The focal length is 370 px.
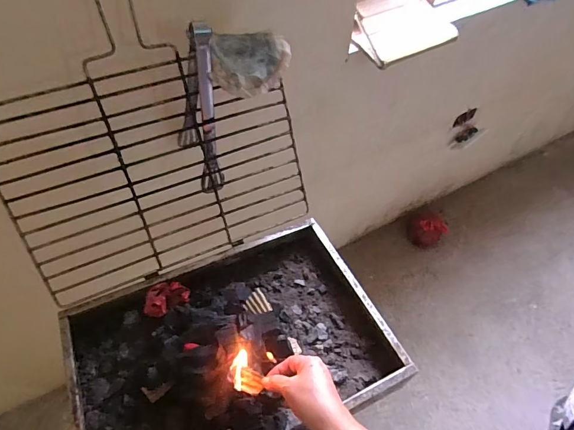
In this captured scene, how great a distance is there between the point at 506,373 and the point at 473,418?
0.712ft

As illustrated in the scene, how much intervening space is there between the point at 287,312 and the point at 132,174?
1.138 ft

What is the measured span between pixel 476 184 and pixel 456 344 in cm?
88.1

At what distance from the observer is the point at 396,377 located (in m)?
0.535

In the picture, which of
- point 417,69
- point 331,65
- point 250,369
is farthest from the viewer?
point 417,69

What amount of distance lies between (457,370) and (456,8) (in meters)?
1.176

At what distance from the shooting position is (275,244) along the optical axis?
71.3 cm

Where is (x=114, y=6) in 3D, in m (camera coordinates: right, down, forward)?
(-0.251, -0.304, 0.512)

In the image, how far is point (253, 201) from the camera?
0.646 m

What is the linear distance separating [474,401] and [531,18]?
1287 millimetres

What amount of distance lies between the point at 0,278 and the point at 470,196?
6.665 ft

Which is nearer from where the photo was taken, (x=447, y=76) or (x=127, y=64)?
(x=127, y=64)

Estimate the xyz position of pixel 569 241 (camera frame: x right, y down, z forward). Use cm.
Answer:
(130.3, 12.3, 183.6)

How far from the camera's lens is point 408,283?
1614mm

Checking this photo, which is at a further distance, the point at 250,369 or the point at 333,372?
the point at 333,372

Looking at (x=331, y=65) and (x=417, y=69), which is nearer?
(x=331, y=65)

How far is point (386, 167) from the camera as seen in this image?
1.364 m

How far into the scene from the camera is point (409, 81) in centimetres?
107.7

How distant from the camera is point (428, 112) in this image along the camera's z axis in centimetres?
123.9

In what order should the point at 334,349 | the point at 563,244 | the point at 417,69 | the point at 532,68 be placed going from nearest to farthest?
1. the point at 334,349
2. the point at 417,69
3. the point at 532,68
4. the point at 563,244

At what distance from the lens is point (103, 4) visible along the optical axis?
0.500m

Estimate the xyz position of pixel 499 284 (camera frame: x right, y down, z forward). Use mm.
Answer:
(887, 294, 1638)

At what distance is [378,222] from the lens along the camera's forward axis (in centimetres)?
168.2
